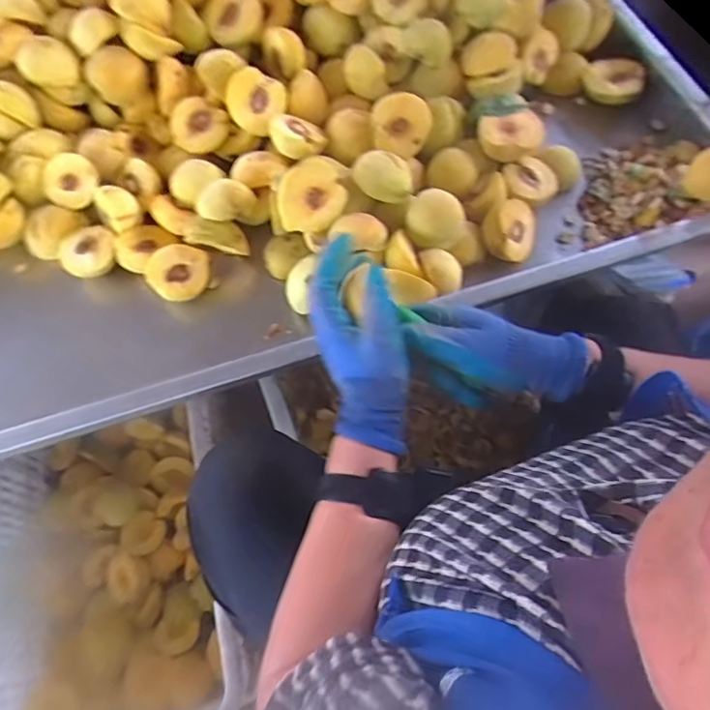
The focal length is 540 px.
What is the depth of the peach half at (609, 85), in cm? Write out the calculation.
Opposite edges: (581, 82), (645, 82)
Physical span ≈ 8.0 cm
Apparent span = 645 - 581 = 64 px
Depth = focal length × physical span / apparent span = 540 × 8.0 / 64 = 67.5 cm
